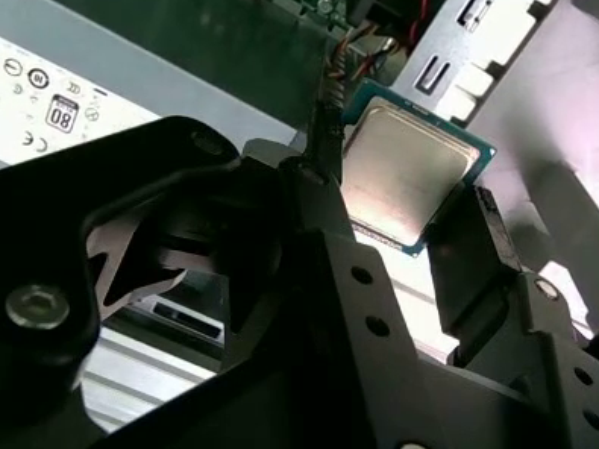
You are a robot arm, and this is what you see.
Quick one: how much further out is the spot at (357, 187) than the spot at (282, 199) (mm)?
44
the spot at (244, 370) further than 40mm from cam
Yes.
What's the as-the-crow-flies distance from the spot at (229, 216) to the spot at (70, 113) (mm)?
123
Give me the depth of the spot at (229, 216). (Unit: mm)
107
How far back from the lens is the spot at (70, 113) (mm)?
206
